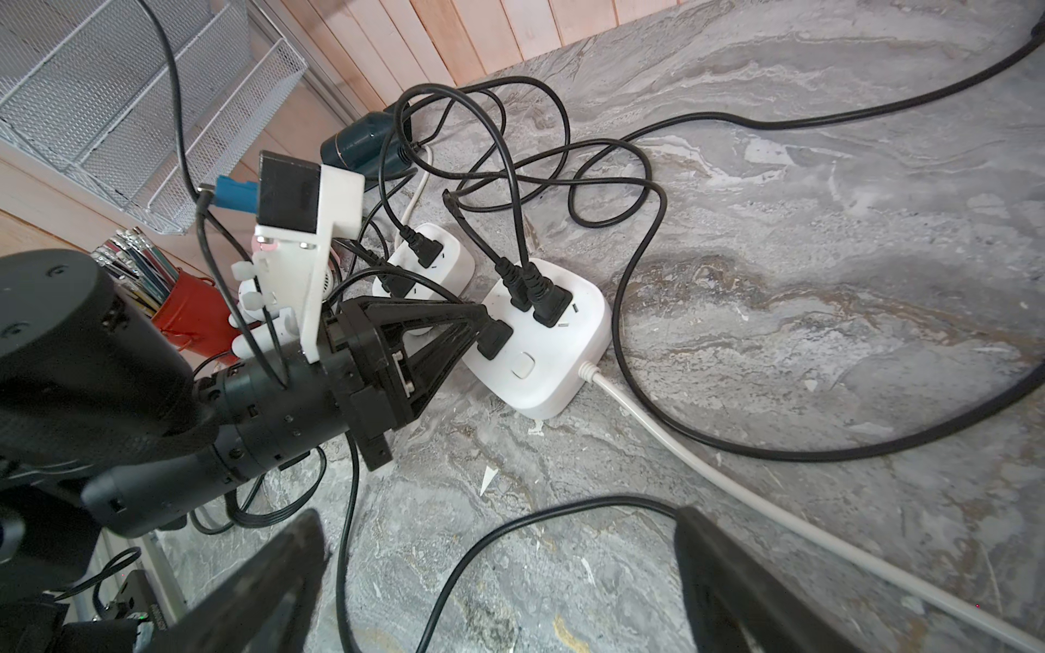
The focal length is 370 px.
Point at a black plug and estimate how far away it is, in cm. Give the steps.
Pixel: (549, 297)
Edge pixels: (524, 284), (562, 313)
Size in the image = √((562 - 524)² + (313 - 284)²) = 48 px
Physical size ≈ 3.2 cm
Depth = focal length · physical size / size in the image = 370 · 3.2 / 48 = 24.7 cm
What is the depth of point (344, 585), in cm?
28.2
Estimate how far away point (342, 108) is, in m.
0.742
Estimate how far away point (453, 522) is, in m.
0.260
